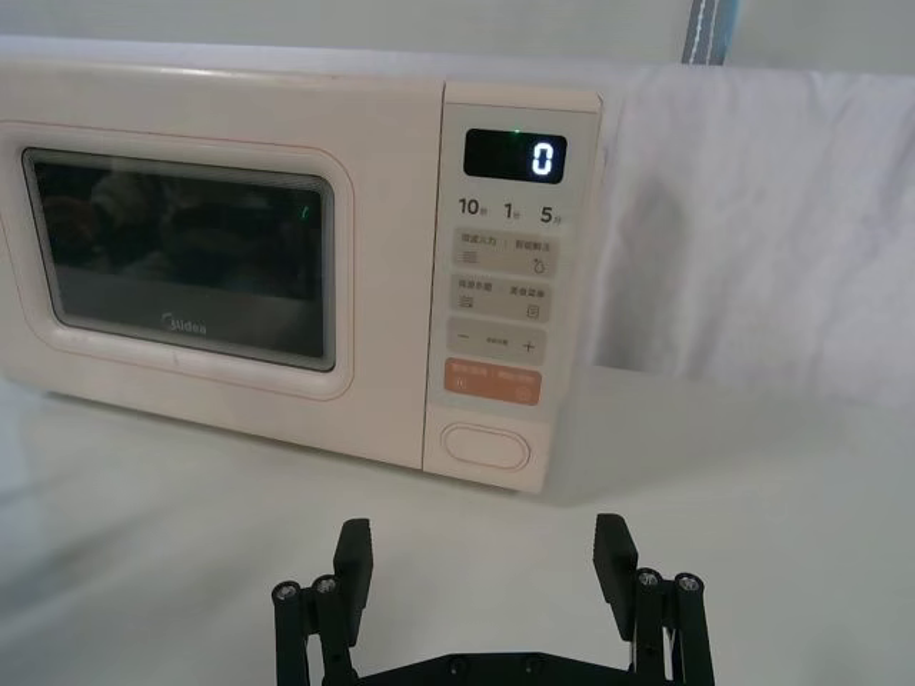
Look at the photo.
Sanity check: how long is the button at pixel (x=483, y=446) really (cm)? Roughly is fine. Tell me briefly.
Answer: The estimated length of the button at pixel (x=483, y=446) is 6cm.
